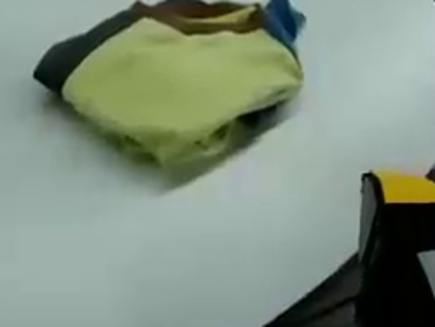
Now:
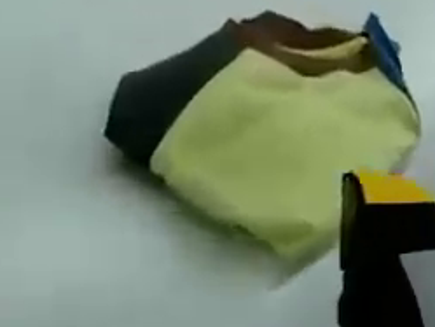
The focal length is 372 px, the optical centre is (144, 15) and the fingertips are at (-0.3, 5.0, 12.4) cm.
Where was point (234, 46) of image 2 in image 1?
[134, 17]
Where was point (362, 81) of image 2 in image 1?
[246, 39]
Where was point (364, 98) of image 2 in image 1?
[246, 51]
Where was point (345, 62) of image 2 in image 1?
[232, 25]
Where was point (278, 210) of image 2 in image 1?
[150, 122]
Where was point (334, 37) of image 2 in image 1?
[228, 8]
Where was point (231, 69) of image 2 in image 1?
[127, 32]
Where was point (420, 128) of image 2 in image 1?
[301, 74]
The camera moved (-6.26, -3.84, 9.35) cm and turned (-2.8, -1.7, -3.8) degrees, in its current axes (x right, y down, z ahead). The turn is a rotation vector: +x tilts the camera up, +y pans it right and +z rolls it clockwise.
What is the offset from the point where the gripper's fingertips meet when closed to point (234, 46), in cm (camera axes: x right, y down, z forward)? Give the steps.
Same point in image 1: (134, 17)
Lens distortion: small
Without the rotation = (134, 17) rotated by (2.8, 1.7, 3.8) degrees = (146, -1)
Shift in x = 146 - 234 = -88 px
Pixels from centre = 146 - 144 = 2 px
Depth = (focal length * move right - pixels from centre * move ahead) / shift = (372 * (-6.26) - 2 * 9.35) / (-88) = (-2328.72 - 18.7) / (-88) = -2347.42 / (-88) = 26.7 cm
Right of the camera ~ 6.6 cm
Down from the camera ~ 2.3 cm
Offset = (right, down, depth) - fingertips = (6.6, 2.3, 26.7) - (-0.3, 5.0, 12.4) = (6.9, -2.7, 14.3) cm
Would the fingertips close on that exact spot? no
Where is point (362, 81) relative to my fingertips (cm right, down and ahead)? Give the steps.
Same point in image 1: (246, 39)
Lens distortion: too large to triangulate
Depth by eye ~ 25.0 cm
Right of the camera ~ 16.9 cm
Down from the camera ~ 5.2 cm
Offset = (right, down, depth) - fingertips = (16.9, 5.2, 25.0) - (-0.3, 5.0, 12.4) = (17.2, 0.2, 12.6) cm
Would the fingertips close on that exact spot? no
